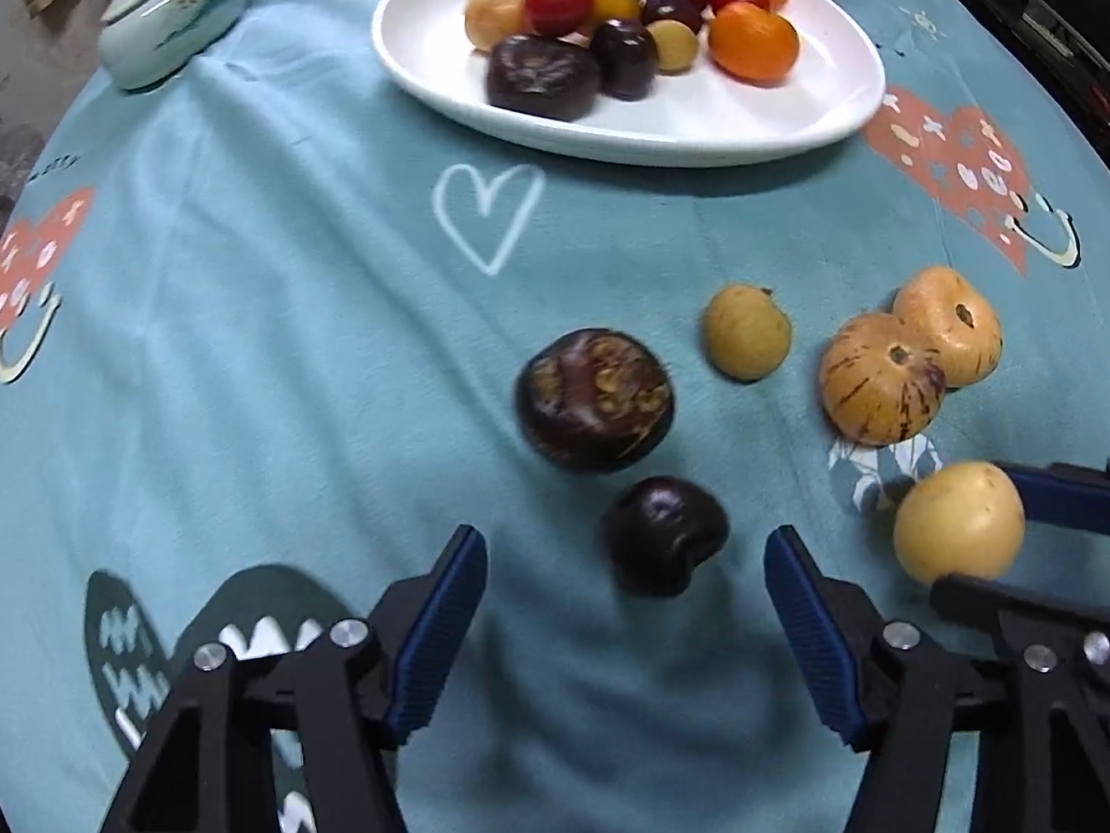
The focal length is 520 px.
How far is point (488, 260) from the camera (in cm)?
16.5
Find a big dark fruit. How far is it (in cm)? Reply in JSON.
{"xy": [593, 398], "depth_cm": 13.3}
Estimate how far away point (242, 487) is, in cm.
12.6
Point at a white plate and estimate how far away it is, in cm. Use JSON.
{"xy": [700, 119], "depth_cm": 19.6}
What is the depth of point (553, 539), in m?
0.135
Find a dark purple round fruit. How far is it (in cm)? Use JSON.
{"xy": [663, 5], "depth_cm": 19.7}
